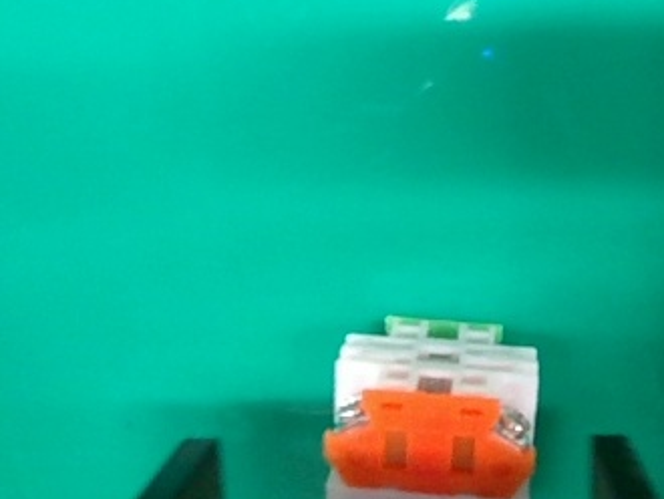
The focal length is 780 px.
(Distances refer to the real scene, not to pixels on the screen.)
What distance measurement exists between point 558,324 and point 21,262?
11.3 centimetres

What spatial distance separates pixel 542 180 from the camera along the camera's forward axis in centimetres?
14.4

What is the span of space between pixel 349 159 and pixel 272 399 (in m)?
0.057

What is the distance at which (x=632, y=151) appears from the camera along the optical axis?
0.453ft

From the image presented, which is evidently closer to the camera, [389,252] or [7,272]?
[389,252]

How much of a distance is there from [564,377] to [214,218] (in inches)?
3.10

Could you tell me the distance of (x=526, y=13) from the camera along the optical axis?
0.440 ft

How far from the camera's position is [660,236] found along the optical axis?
0.143 meters

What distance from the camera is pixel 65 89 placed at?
16.0 cm

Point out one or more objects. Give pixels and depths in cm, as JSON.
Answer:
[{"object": "tray floor", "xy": [212, 117], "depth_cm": 15.5}]

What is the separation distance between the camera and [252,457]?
0.182 meters

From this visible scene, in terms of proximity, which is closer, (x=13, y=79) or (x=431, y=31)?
(x=431, y=31)

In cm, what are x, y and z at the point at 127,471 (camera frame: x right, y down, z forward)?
(-4.6, 5.1, 19.1)

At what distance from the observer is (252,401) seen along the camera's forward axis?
17.7 centimetres

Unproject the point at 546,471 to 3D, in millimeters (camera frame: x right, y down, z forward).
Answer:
(47, 48, 167)

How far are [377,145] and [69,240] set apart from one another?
0.068m

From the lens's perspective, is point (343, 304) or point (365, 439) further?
point (343, 304)

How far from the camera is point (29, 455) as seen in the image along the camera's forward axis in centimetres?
19.5
